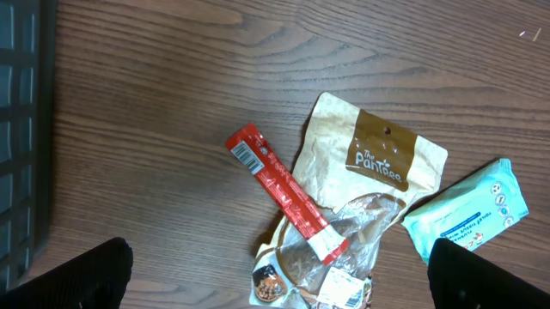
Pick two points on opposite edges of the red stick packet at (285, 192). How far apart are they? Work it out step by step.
Real size ≈ 15.7 cm
Edge pixels: (237, 132), (338, 257)
Apparent size = √((338 - 237)² + (257 - 132)²) = 161 px
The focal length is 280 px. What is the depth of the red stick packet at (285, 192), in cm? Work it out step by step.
Depth = focal length · real size / apparent size = 280 · 15.7 / 161 = 27.3 cm
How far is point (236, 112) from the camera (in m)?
0.26
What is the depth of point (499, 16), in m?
0.27
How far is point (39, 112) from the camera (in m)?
0.22
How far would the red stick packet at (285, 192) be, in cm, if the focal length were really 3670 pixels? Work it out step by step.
Depth = focal length · real size / apparent size = 3670 · 15.7 / 161 = 357.9 cm
